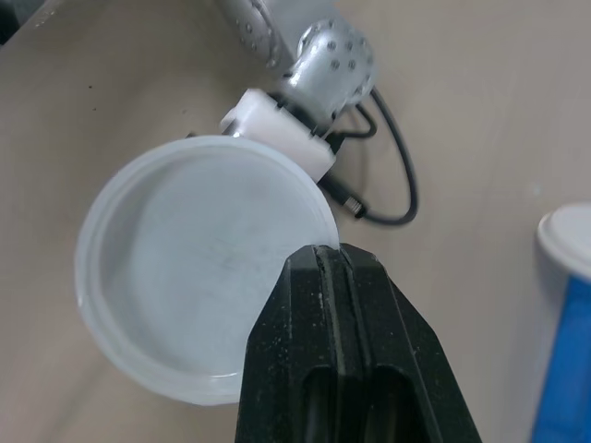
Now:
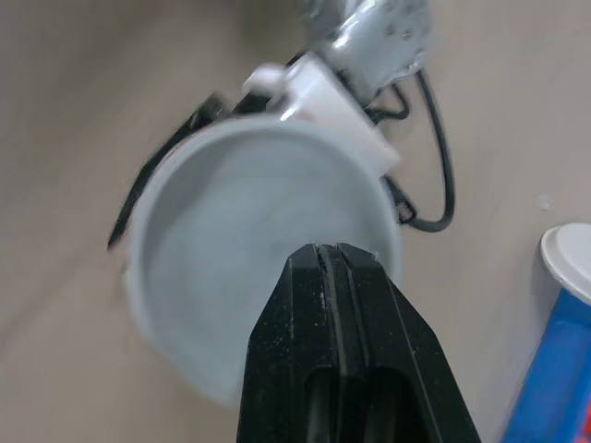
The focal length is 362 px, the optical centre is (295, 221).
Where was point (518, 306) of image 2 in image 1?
[529, 295]
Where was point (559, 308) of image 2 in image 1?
[572, 292]
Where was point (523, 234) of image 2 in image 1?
[518, 225]
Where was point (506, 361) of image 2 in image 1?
[528, 352]
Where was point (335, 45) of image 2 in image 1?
[289, 82]
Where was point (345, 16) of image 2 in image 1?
[296, 59]
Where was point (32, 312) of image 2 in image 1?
[66, 350]
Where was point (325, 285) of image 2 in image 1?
on the gripper
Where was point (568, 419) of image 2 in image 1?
out of view
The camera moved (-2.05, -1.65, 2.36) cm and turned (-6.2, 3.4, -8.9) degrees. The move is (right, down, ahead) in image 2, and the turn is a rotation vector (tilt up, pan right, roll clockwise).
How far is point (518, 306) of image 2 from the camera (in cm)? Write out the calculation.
Match in image 1: (529, 295)
Lens distortion: small
With the camera's turn undone = (529, 295) rotated by (6.2, -3.4, 8.9) degrees = (485, 285)
Parallax in x = 485 − 518 = -33 px
Pixels from centre = 485 − 295 = 190 px
Depth = (focal length × move right − pixels from centre × move ahead) / parallax = (362 × (-2.05) − 190 × 2.36) / (-33) = (-742.1 − 448.4) / (-33) = -1190.5 / (-33) = 36.1 cm
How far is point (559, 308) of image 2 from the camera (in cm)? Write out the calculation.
Match in image 1: (572, 292)
Lens distortion: small
With the camera's turn undone = (572, 292) rotated by (6.2, -3.4, 8.9) degrees = (524, 288)
Parallax in x = 524 − 559 = -35 px
Pixels from centre = 524 − 295 = 229 px
Depth = (focal length × move right − pixels from centre × move ahead) / parallax = (362 × (-2.05) − 229 × 2.36) / (-35) = (-742.1 − 540.44) / (-35) = -1282.54 / (-35) = 36.6 cm
